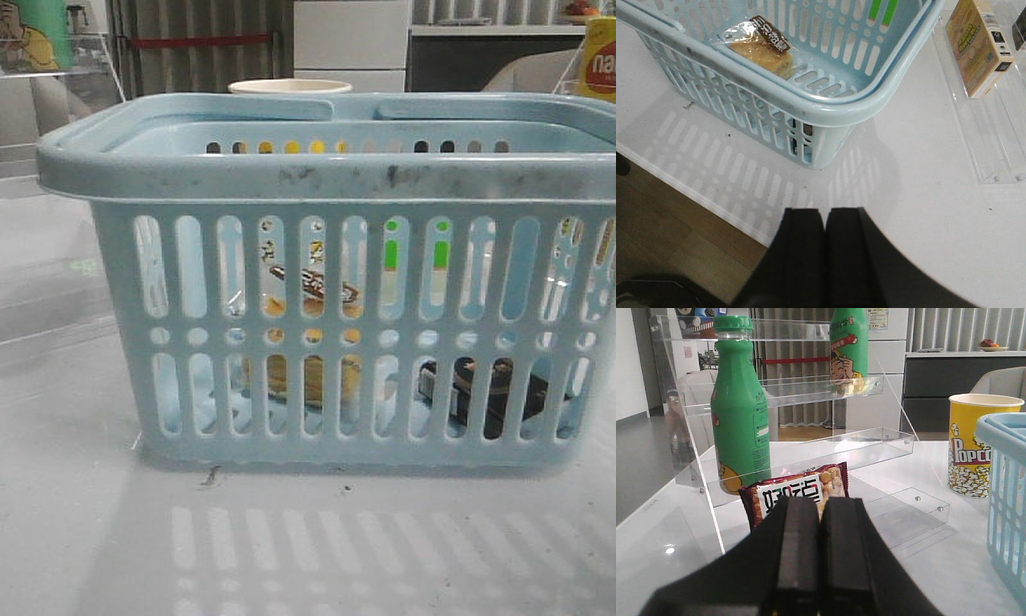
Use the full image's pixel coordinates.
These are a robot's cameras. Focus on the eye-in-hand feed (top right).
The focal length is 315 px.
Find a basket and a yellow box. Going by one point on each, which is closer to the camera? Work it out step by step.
Basket: pixel (827, 106), depth ~ 23.7 cm
Yellow box: pixel (981, 43), depth ~ 45.6 cm
Compare the depths: 23.7 < 45.6
Closer: basket
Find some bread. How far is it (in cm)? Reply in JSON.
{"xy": [761, 48], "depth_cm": 43.0}
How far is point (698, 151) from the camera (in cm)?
41.2
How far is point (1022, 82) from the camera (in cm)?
52.4
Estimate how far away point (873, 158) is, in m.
0.432
